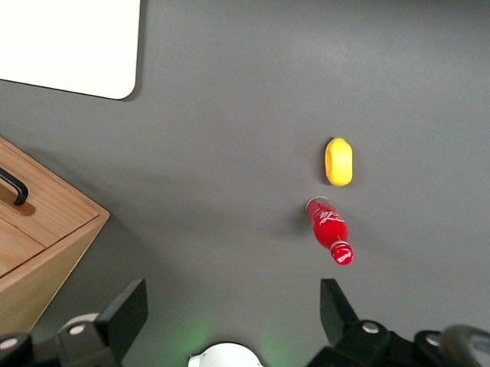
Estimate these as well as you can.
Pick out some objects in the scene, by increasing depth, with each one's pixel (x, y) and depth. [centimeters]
1. wooden drawer cabinet: [43, 238], 43.8 cm
2. red coca-cola bottle: [331, 231], 44.4 cm
3. yellow oval object: [338, 154], 50.1 cm
4. white rectangular board: [83, 47], 50.4 cm

